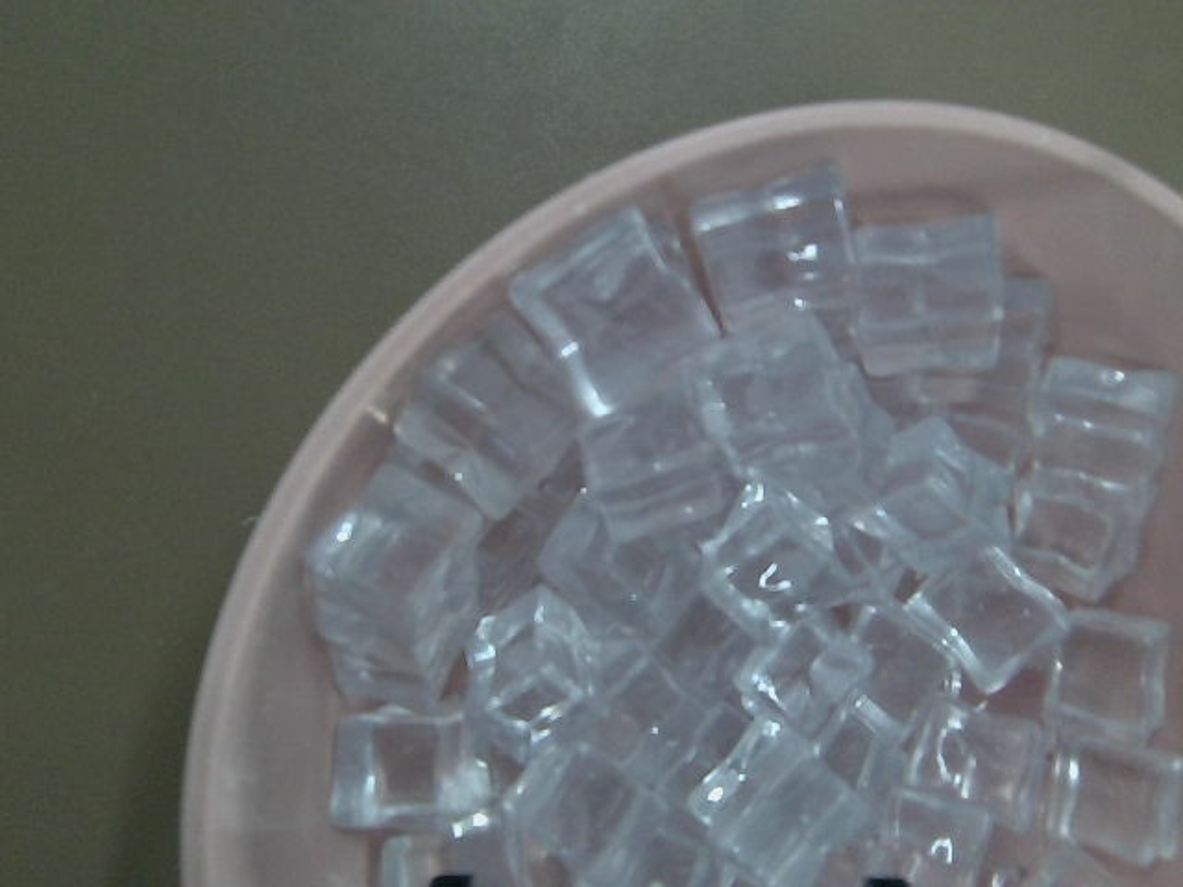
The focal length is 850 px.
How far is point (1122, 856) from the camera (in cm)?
17.6
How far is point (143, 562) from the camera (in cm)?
19.0
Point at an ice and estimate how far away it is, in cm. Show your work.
Pixel: (614, 305)
Opposite edges: (575, 241), (663, 373)
Apparent span = √((663 − 575)² + (373 − 241)²) = 159 px
Actual span ≈ 3.4 cm
Distance = focal length × actual span ÷ apparent span = 850 × 3.4 ÷ 159 = 18.2 cm
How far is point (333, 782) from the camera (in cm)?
16.3
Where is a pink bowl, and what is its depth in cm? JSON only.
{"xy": [1091, 222], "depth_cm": 18.7}
